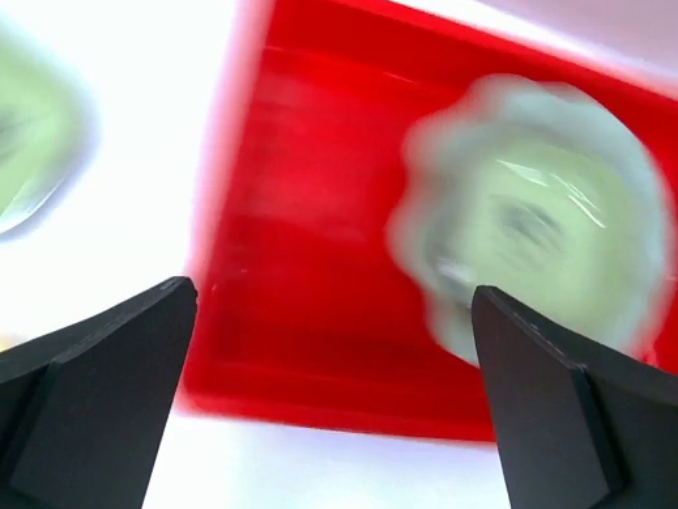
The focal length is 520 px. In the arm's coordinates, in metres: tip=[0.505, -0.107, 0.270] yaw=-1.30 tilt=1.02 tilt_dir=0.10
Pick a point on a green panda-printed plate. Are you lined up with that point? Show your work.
Green panda-printed plate: at (7, 114)
Going straight down, the gripper lands at: (259, 291)
Error right in the picture: about -0.178 m
Error up in the picture: about 0.120 m
Picture right, in the arm's axes = (cos(yaw), sin(yaw)) = (cos(-1.30), sin(-1.30)) = (0.267, -0.964)
Picture up, in the arm's axes = (-sin(yaw), cos(yaw)) = (0.964, 0.267)
Move = error right * picture right + error up * picture up = -0.178 * (0.267, -0.964) + 0.120 * (0.964, 0.267) = (0.068, 0.204) m
Target = tip + move = (0.505, -0.107) + (0.068, 0.204) = (0.573, 0.097) m
Distance to move = sqrt(0.068^2 + 0.204^2) = 0.215 m
Lined up (within 0.02 m)? 0.215 >= 0.02, so no
